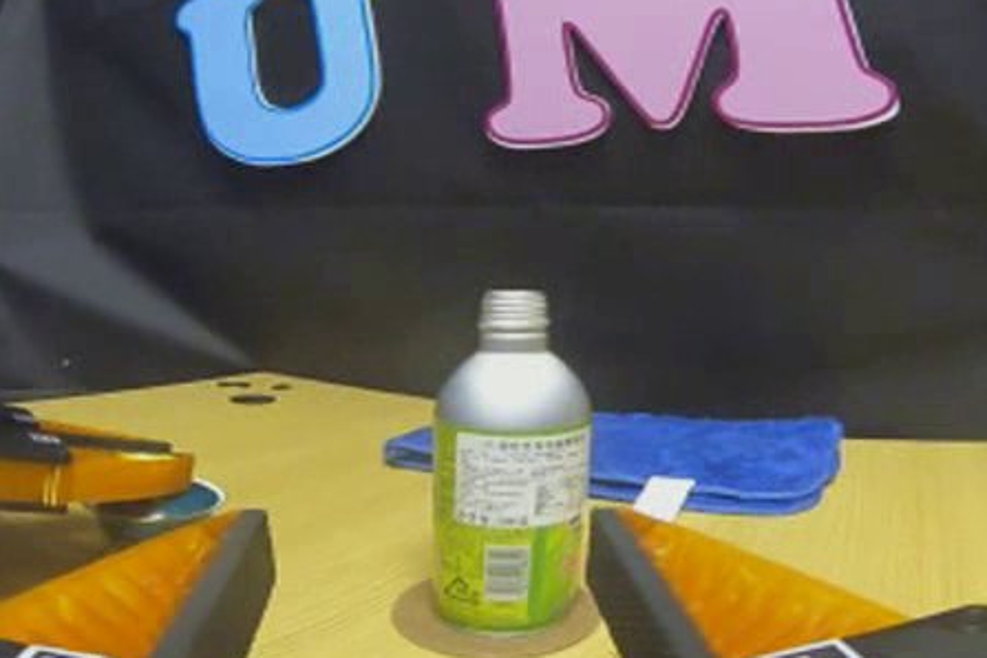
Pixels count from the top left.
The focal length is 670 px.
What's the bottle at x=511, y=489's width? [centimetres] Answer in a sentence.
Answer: Edge to edge, the bottle at x=511, y=489 spans 6 cm.
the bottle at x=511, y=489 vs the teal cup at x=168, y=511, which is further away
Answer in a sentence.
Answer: Between the bottle at x=511, y=489 and the teal cup at x=168, y=511, the one lying at greater depth is the teal cup.
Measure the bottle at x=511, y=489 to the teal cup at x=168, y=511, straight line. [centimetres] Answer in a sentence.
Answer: The bottle at x=511, y=489 and the teal cup at x=168, y=511 are 19 cm apart.
